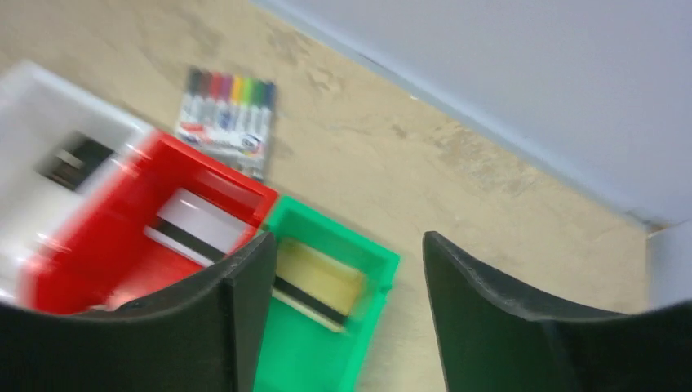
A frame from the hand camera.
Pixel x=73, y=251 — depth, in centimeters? roughly 26.1cm
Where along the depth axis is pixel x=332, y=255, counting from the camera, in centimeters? roughly 35.3cm
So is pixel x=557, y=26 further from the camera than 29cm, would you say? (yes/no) yes
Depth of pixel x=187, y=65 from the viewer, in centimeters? roughly 42.4cm
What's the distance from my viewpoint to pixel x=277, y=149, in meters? roughly 0.412m
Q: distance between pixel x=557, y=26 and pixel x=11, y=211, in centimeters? roughly 56.4cm
